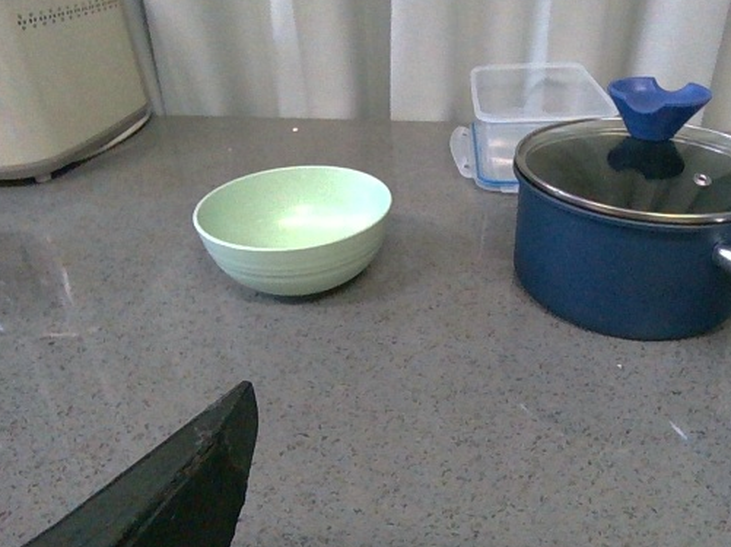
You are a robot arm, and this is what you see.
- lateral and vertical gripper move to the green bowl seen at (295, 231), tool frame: Left: 120 millimetres; down: 134 millimetres
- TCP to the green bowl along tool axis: 334 millimetres
